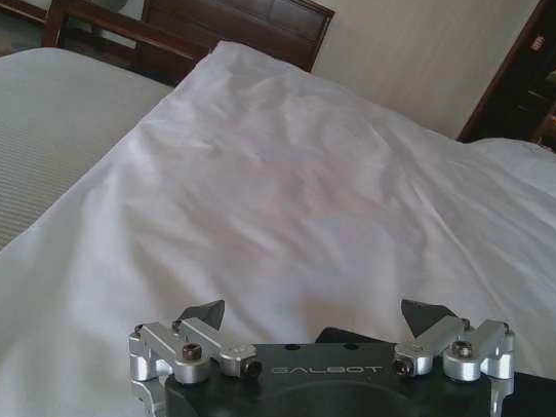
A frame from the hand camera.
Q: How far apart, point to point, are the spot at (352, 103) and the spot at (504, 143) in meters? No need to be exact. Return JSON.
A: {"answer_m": 0.7}
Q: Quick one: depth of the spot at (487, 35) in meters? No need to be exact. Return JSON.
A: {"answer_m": 3.2}
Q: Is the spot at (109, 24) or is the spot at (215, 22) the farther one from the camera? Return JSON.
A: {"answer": "spot at (215, 22)"}
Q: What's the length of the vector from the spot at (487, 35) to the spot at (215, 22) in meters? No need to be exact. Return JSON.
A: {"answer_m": 2.2}
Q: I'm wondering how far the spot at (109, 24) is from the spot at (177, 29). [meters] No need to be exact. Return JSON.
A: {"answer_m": 1.5}
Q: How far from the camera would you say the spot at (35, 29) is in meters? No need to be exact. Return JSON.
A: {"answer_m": 2.8}
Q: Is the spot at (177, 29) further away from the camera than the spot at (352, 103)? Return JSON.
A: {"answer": true}
